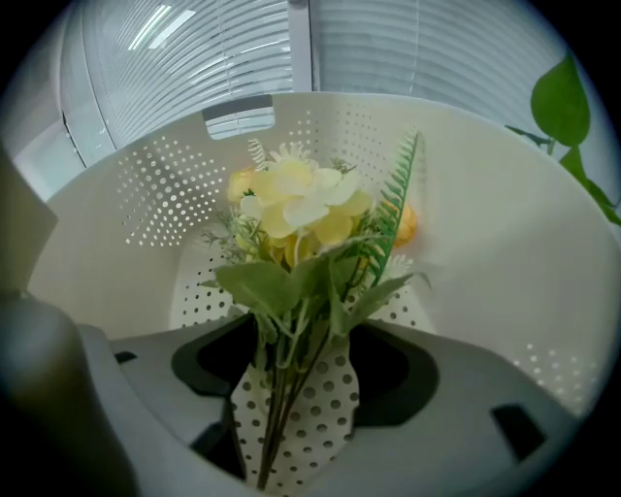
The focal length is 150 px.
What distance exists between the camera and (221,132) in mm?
263

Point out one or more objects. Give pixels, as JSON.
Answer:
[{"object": "basket", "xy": [146, 222]}, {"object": "flowers", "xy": [296, 204]}]

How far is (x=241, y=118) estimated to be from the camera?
23.3 centimetres

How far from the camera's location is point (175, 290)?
134 mm
